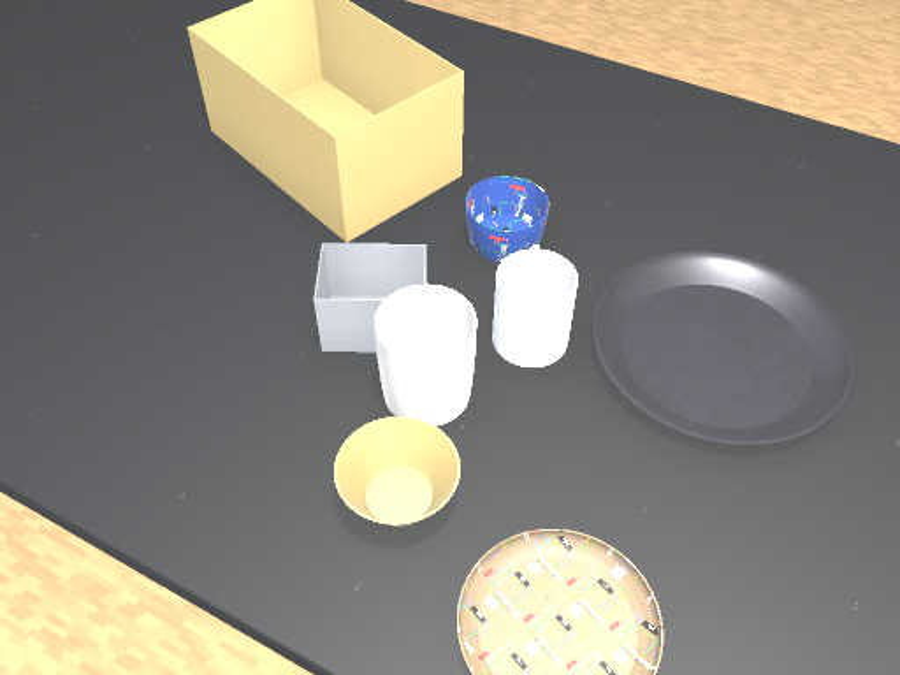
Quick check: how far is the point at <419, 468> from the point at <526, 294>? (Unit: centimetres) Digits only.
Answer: 25
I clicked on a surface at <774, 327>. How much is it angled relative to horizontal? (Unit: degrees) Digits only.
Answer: 0
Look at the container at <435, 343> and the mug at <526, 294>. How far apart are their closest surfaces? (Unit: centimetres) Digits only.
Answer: 5
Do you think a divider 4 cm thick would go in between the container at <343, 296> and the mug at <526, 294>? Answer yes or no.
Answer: Yes.
